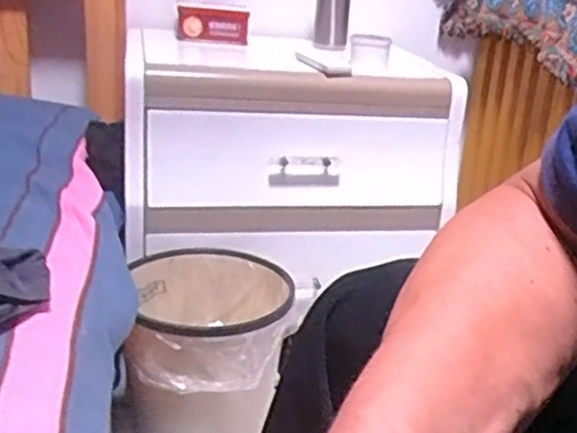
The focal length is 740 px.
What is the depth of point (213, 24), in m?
1.219
